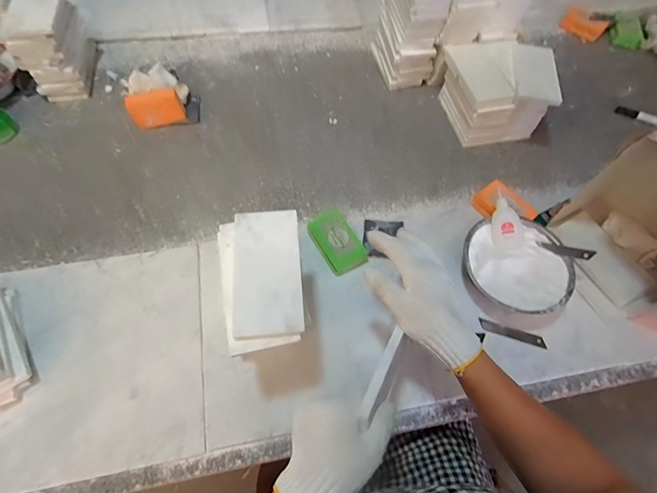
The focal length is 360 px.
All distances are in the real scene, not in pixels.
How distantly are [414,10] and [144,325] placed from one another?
71.5 cm

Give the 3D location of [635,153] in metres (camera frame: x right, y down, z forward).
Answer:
(0.403, -0.122, 0.469)

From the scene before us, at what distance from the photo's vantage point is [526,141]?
2.359 ft

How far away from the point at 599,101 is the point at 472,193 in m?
0.43

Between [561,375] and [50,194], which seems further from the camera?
[50,194]

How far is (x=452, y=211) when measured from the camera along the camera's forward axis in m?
0.65

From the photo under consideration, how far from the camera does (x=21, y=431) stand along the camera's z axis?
46.2 cm

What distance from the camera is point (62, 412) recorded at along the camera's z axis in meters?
0.47

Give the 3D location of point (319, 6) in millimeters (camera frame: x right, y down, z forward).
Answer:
(-24, -603, 896)

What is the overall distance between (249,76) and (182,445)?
71.2cm

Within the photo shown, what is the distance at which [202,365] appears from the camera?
50.5 cm

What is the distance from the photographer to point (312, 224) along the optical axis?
1.912ft

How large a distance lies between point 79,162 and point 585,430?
1.71 meters

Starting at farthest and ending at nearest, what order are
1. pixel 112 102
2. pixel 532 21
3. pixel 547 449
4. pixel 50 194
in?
pixel 532 21 > pixel 112 102 > pixel 50 194 > pixel 547 449

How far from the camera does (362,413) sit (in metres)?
0.33

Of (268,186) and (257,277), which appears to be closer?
(257,277)

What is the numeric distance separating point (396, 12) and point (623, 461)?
1.59 m

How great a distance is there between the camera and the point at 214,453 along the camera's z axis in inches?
18.16

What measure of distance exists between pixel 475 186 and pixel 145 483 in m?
0.70

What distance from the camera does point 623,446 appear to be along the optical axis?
1257 millimetres

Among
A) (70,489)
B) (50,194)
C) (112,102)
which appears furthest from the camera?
(112,102)

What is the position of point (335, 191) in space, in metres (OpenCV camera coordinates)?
(0.012, -0.102, 0.662)

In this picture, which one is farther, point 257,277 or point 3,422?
point 3,422
